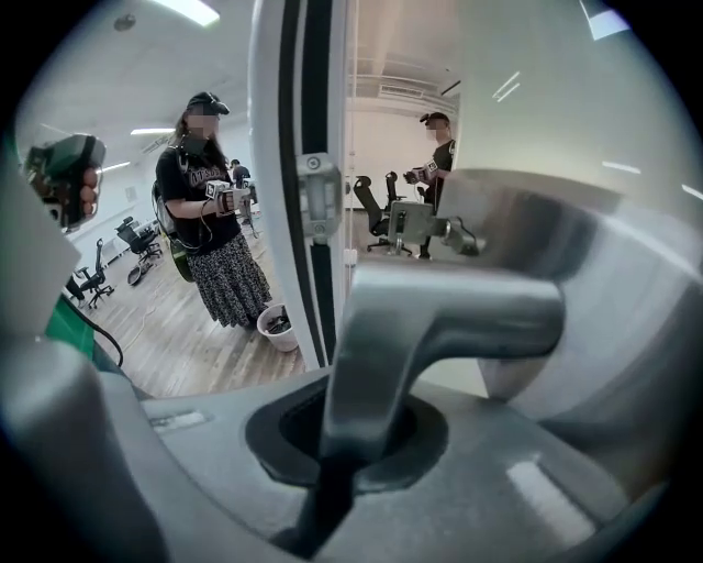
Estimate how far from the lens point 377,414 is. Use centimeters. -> ~6.2 cm
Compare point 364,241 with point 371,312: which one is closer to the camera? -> Point 371,312
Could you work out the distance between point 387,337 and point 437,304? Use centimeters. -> ~2.4 cm
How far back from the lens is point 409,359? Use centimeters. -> ~6.2 cm
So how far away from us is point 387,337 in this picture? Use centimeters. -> ~6.2 cm
